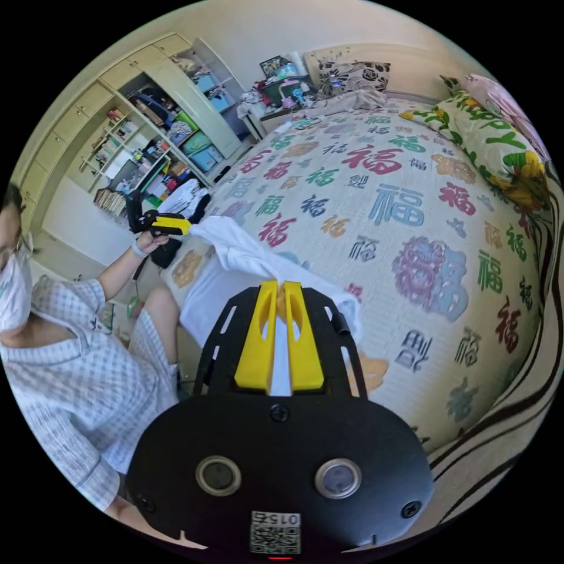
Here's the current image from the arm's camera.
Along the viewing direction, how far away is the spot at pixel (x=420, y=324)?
24.0 cm

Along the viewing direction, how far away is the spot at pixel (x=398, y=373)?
22.9 cm

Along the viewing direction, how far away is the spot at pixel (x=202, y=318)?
48.8 cm

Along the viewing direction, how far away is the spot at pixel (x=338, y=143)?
53.0 cm

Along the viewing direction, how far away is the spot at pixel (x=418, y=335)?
23.5 cm

